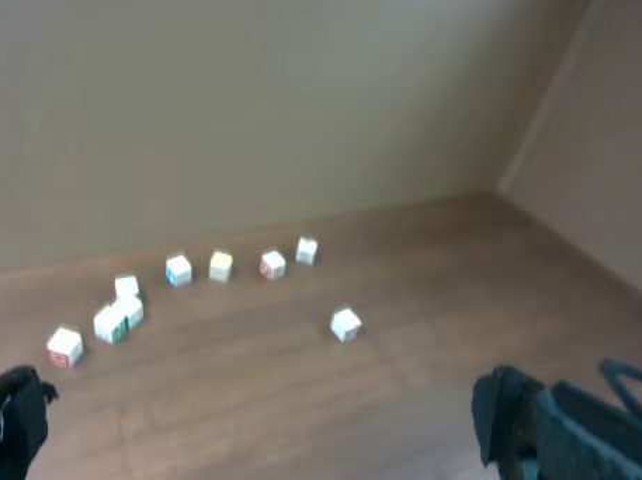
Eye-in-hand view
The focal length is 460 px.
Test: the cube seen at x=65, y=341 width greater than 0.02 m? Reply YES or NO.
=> YES
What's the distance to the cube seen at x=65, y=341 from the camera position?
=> roughly 57.0 cm
